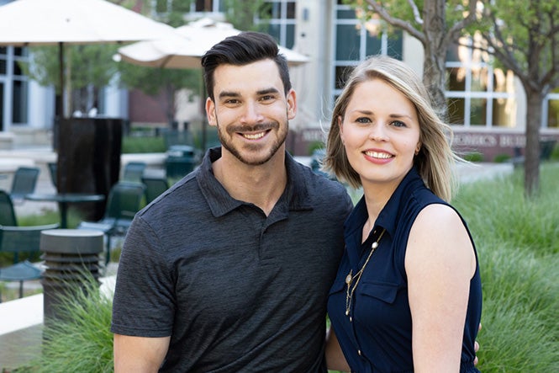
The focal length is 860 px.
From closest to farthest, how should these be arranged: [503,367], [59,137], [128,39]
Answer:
[503,367] < [128,39] < [59,137]

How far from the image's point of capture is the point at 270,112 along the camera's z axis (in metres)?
3.03

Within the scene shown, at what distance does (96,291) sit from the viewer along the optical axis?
15.9 feet

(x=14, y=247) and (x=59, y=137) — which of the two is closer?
(x=14, y=247)

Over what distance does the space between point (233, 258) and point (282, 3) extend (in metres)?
36.1

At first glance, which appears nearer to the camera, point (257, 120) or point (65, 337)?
point (257, 120)

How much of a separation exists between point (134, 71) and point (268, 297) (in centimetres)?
2945

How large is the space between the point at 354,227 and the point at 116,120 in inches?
424

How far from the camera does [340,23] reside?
37938 mm

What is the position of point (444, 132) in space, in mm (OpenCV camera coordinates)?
(563, -184, 2949)

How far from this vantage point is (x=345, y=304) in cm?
290

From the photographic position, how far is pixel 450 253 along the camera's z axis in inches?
98.2

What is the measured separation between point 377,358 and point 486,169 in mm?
21824

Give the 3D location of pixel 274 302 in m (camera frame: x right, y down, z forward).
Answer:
(-0.02, 0.41, 3.03)

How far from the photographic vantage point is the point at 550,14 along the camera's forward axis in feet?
42.9

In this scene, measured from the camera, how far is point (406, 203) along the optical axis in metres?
2.77

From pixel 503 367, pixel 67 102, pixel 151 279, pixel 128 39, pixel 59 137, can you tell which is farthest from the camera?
pixel 67 102

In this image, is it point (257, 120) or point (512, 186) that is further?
point (512, 186)

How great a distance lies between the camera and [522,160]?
20375mm

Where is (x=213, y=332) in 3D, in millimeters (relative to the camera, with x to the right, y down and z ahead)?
(-228, 505, 2998)

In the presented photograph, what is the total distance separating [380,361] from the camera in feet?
9.09

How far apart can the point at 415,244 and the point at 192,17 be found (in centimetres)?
3374

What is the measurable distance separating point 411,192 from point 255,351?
0.79 metres
